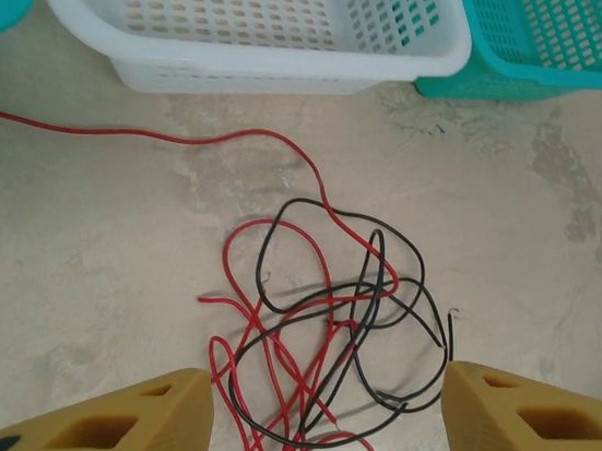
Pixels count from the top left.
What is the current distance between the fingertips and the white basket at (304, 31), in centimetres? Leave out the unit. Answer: 34
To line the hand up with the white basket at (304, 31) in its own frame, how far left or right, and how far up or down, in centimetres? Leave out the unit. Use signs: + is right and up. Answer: [-2, 6]
